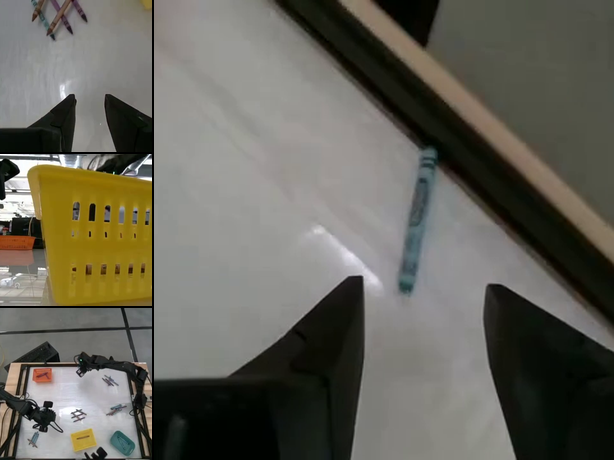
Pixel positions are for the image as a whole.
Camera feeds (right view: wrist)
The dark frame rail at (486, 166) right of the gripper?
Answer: Yes
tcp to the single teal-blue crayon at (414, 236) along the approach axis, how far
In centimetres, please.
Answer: 13.9
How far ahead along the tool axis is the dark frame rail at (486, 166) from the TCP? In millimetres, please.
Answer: 153
